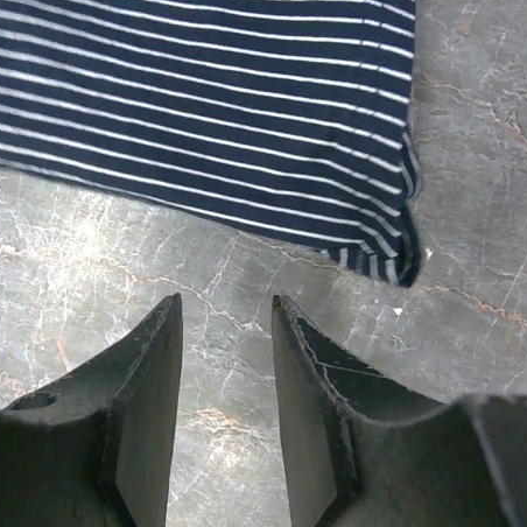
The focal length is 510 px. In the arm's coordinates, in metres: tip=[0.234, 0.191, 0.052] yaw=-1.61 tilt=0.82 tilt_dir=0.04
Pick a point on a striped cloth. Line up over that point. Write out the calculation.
Striped cloth: pixel (191, 89)
Going straight down, the gripper lands at: (238, 285)
Error right in the picture ≈ -0.016 m
Error up in the picture ≈ 0.072 m
Picture right, in the arm's axes = (cos(yaw), sin(yaw)) = (cos(-1.61), sin(-1.61)) = (-0.039, -0.999)
Picture up, in the arm's axes = (-sin(yaw), cos(yaw)) = (0.999, -0.039)
Move = error right * picture right + error up * picture up = -0.016 * (-0.039, -0.999) + 0.072 * (0.999, -0.039) = (0.073, 0.013) m
Target = tip + move = (0.234, 0.191) + (0.073, 0.013) = (0.307, 0.204) m
Distance to move = sqrt(0.073^2 + 0.013^2) = 0.074 m
Lined up before moving (within 0.02 m)? 0.074 >= 0.02, so no
